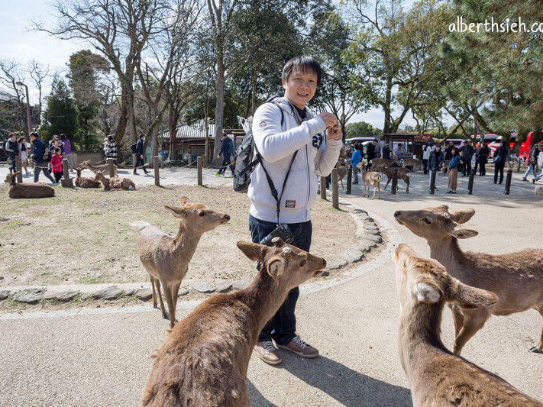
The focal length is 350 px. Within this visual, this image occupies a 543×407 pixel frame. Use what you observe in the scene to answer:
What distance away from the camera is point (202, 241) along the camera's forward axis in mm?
6191

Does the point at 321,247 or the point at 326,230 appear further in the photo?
the point at 326,230

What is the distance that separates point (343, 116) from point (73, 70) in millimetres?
23924

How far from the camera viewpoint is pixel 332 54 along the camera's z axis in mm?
22726

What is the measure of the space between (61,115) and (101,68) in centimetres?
658

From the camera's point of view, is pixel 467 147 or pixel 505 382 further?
pixel 467 147

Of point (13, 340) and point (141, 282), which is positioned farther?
point (141, 282)

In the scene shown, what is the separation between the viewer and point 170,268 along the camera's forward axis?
3.47 metres

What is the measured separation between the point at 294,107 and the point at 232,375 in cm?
190

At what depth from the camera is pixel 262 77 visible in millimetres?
26274

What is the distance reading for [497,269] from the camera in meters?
2.98

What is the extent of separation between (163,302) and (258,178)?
6.24ft

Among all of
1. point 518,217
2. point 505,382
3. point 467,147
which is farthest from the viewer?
point 467,147

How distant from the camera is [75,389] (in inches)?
98.3

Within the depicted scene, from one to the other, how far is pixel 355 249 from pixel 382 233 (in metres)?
1.58

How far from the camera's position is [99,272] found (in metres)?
4.73

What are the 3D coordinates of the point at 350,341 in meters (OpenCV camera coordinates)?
(0.73, 1.27, 3.22)

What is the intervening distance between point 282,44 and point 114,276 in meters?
18.6

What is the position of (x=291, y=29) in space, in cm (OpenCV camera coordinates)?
(118, -1043, 2098)

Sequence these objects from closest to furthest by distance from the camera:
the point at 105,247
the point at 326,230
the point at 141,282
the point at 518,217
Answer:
the point at 141,282, the point at 105,247, the point at 326,230, the point at 518,217

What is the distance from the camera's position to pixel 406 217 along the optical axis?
3.25m

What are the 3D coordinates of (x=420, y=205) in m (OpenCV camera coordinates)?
(4.41, 0.05, 10.43)

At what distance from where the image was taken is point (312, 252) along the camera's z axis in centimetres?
569
